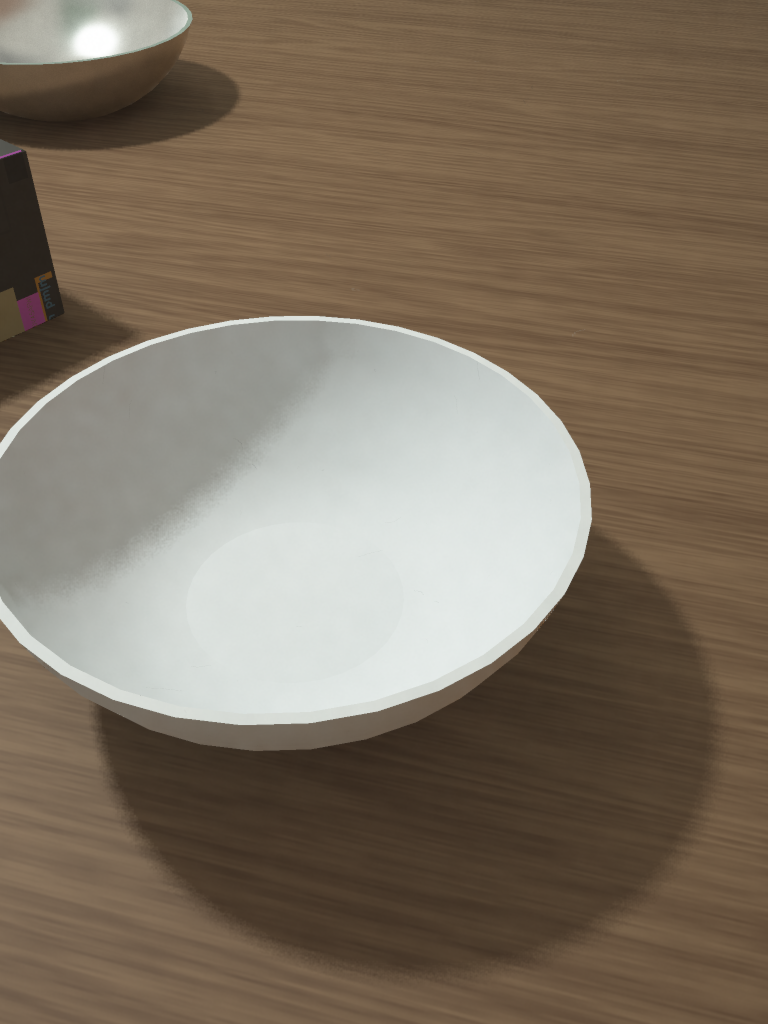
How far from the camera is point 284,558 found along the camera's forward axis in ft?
1.048

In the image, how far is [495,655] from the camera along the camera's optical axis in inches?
8.79

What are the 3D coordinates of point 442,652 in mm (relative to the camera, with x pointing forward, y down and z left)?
(282, 42, -17)

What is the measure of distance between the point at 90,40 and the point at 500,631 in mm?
613

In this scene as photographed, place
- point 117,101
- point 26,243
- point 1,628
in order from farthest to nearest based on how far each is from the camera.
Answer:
point 117,101 → point 26,243 → point 1,628

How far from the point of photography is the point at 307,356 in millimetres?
339

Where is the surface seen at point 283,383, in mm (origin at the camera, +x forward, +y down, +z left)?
(342, -46, 36)

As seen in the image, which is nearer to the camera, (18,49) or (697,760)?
(697,760)

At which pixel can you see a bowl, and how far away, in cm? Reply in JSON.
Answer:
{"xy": [286, 529], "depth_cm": 33.0}

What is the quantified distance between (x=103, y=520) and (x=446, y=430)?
119 mm

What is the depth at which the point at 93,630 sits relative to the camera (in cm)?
27.6

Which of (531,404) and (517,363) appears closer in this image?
(531,404)

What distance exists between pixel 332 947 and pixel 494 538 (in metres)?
0.132

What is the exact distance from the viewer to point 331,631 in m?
0.296

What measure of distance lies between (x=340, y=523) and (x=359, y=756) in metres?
0.092

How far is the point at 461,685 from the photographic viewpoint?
223mm

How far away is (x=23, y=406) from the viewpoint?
38.7 centimetres

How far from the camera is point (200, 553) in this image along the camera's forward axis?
320 millimetres
